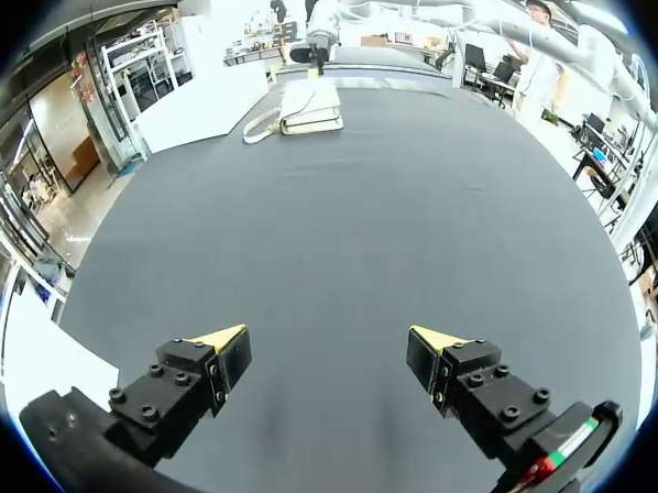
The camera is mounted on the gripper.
Question: Please tell me the depth of pixel (380, 57) as seen from the camera. I need it in centimeters.
Answer: 125.3 cm

Question: Pixel (413, 197): less than 80 cm from camera?
Answer: Yep

Question: How far does the camera sit from pixel (327, 296) (centimeters)?
Answer: 25.3 cm

Question: how much further back is pixel (175, 135) compared to pixel (512, 234)
I need it in centimeters.
Answer: 22.0 cm

Question: Determine whether pixel (342, 352) is positioned at a distance of less than 10 cm from the camera.
Answer: Nope

Question: how far is it pixel (342, 352) to pixel (383, 74)
I need it in centimeters.
Answer: 134.4 cm

